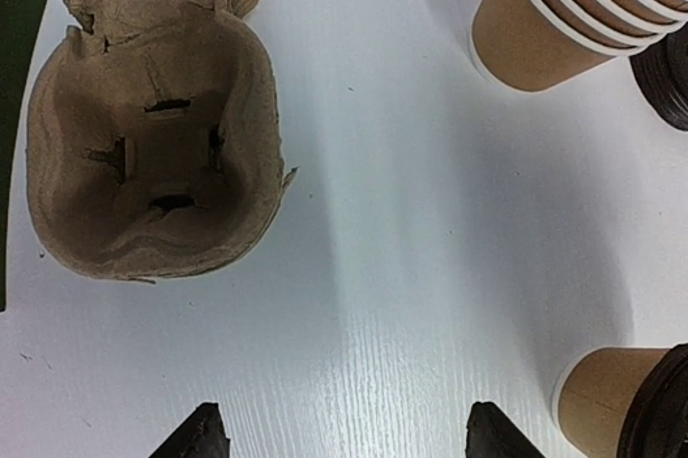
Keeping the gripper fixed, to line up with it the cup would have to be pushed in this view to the left.
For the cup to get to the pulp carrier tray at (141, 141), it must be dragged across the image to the left.
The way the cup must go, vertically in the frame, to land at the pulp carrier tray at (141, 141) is up.
